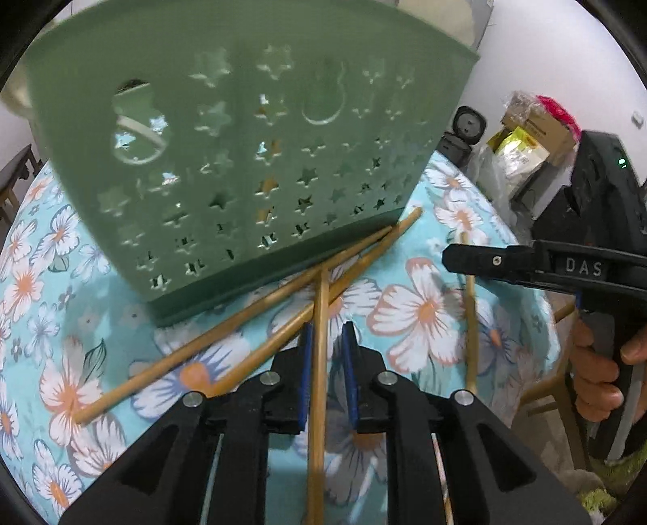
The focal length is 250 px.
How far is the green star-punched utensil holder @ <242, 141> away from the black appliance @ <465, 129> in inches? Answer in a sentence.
The distance separating the green star-punched utensil holder @ <242, 141> and the black appliance @ <465, 129> is roughly 71.2 inches.
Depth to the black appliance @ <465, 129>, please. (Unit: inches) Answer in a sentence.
The black appliance @ <465, 129> sits 50.1 inches from the camera.
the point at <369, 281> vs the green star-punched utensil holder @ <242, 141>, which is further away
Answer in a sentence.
Between the point at <369, 281> and the green star-punched utensil holder @ <242, 141>, the object deeper in the scene is the point at <369, 281>.
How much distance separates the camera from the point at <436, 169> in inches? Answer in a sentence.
The point at <436, 169> has a depth from the camera of 9.3 inches.
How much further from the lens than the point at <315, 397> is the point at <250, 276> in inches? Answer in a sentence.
The point at <250, 276> sits deeper in the scene than the point at <315, 397>, by 1.1 inches.
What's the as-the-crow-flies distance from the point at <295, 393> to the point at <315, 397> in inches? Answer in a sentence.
The point at <295, 393> and the point at <315, 397> are 1.1 inches apart.
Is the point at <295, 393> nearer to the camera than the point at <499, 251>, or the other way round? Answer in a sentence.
Looking at the point at <499, 251> and the point at <295, 393>, what sits nearer the lens is the point at <295, 393>.
